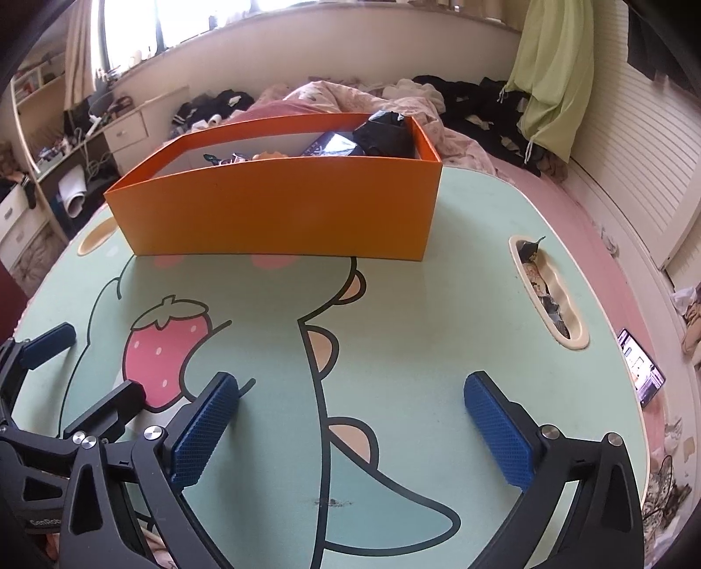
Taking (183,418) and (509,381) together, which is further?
(509,381)

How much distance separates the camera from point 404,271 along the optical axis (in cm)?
15.9

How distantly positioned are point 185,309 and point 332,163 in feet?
0.392

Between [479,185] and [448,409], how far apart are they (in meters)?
0.241

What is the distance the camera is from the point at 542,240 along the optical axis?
0.184m

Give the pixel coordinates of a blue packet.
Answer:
(328, 145)

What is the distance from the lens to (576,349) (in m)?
0.117

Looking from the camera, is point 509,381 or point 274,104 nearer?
point 509,381

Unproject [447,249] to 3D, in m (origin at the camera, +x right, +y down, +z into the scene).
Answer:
(0.066, -0.032, 0.173)

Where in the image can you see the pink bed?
(351,94)

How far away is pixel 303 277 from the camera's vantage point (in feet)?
0.516

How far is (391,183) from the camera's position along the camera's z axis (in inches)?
4.84

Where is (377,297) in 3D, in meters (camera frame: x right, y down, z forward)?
(0.015, 0.001, 0.146)

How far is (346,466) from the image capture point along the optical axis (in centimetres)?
9.0

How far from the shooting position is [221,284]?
0.155m

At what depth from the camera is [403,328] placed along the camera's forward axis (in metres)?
0.133

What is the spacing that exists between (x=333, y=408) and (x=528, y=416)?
0.251 ft

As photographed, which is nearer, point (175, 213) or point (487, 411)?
point (487, 411)
